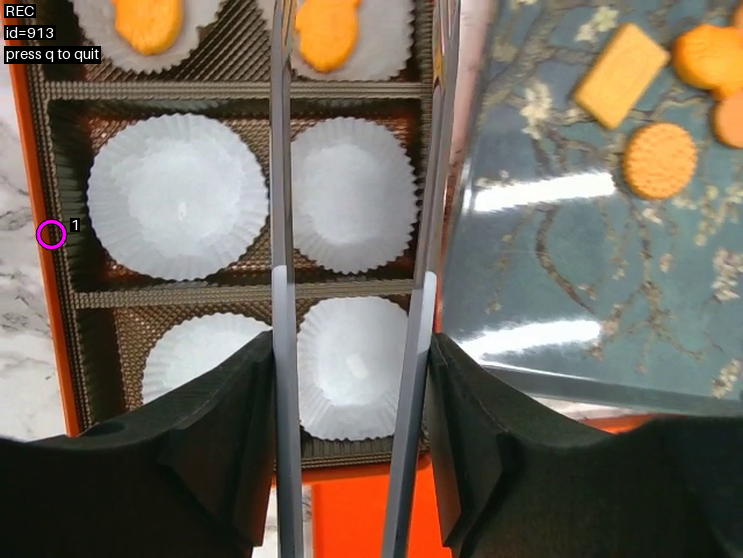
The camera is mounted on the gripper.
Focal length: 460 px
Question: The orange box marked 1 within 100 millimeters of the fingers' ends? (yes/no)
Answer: no

